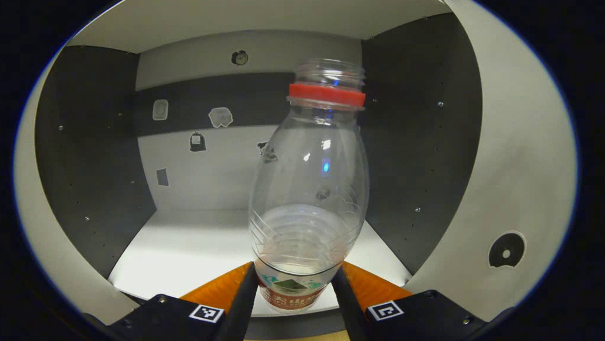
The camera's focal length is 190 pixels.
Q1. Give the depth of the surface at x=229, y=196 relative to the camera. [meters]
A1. approx. 0.384 m

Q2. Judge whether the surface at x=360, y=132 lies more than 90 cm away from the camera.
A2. no

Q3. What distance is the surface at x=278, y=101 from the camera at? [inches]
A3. approx. 13.2 in

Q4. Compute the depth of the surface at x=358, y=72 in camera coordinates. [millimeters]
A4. approx. 64 mm

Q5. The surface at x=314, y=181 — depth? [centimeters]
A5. approx. 7.1 cm

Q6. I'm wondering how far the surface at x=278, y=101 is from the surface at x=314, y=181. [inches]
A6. approx. 12.2 in

